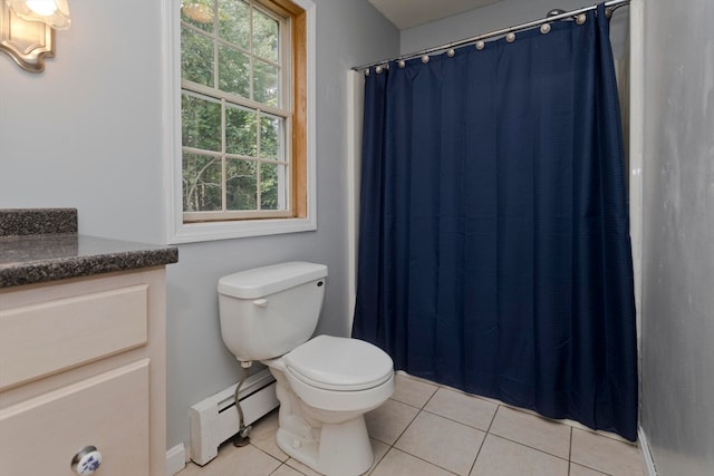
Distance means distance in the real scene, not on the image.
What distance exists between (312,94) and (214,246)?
3.20 feet

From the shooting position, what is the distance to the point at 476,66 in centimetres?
181

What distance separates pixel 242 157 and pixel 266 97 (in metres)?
0.37

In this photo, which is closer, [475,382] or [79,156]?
[79,156]

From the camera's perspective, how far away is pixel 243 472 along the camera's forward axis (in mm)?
1351

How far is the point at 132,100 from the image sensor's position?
1167 mm

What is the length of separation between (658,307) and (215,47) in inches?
78.4

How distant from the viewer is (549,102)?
1.64m

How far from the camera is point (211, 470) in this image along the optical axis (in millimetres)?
1348

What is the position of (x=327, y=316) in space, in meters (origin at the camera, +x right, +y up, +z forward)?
(-0.17, -0.46, 2.07)

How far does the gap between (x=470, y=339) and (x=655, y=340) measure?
78 cm

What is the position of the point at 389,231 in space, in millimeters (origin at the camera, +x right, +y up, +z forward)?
(193, 39, 2086)

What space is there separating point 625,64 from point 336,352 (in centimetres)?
185

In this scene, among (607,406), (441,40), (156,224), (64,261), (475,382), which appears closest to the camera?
(64,261)

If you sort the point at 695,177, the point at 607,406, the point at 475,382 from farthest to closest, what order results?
the point at 475,382 → the point at 607,406 → the point at 695,177

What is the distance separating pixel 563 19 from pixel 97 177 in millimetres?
1970

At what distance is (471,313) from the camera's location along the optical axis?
187 centimetres

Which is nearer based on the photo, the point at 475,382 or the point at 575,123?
the point at 575,123

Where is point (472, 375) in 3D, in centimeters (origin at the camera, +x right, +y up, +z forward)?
(61, -73, 188)

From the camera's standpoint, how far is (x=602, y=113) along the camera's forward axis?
1.53 metres

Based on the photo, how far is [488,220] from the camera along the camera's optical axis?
1.80 meters

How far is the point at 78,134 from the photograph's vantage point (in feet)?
3.45

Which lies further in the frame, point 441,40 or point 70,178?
point 441,40
